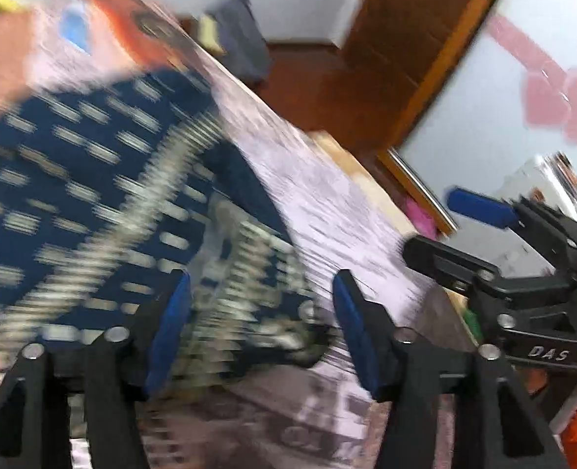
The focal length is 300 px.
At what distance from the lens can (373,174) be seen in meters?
1.23

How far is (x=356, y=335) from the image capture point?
93 millimetres

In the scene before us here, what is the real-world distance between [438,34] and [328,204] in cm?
163.6

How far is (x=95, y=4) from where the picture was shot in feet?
1.17

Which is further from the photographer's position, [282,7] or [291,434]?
[282,7]

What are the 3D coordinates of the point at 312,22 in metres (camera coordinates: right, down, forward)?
(0.185, -1.346, 1.584)

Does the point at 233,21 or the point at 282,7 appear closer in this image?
the point at 233,21

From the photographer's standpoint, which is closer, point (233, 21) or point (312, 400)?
point (312, 400)

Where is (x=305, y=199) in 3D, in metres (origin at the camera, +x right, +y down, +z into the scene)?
(0.019, -0.037, 0.320)

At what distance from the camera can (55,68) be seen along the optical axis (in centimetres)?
26.8

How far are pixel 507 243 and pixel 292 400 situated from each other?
77.3 cm

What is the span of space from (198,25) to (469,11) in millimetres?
1159

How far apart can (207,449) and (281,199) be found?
23.8 cm

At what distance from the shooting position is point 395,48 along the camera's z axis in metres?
1.50

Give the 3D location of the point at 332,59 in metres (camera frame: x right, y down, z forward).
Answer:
(0.335, -1.211, 1.840)

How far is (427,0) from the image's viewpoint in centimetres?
118.2

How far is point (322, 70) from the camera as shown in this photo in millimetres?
1692

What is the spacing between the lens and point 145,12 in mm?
433

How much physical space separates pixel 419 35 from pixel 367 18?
15.42 inches

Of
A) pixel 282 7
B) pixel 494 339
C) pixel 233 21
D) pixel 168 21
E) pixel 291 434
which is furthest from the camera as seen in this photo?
pixel 282 7

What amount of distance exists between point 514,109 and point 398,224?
84.2 centimetres

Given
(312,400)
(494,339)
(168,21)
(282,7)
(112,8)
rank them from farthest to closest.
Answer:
(282,7) > (168,21) > (112,8) > (312,400) > (494,339)

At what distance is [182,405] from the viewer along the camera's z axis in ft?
0.56
